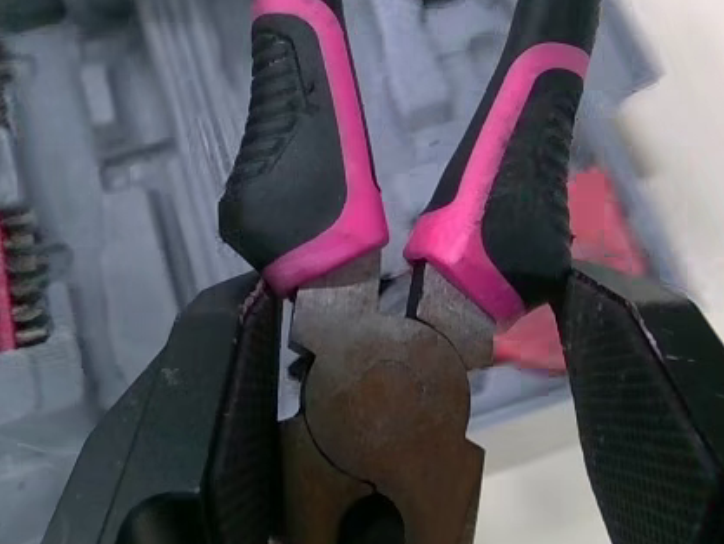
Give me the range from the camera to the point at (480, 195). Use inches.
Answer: 3.5in
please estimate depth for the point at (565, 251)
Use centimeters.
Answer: 9.1cm
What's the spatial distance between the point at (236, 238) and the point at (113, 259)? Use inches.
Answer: 5.3in
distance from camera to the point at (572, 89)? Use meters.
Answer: 0.092m
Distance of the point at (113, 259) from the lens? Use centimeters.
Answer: 20.9cm
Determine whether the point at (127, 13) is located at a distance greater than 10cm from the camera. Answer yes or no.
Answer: Yes
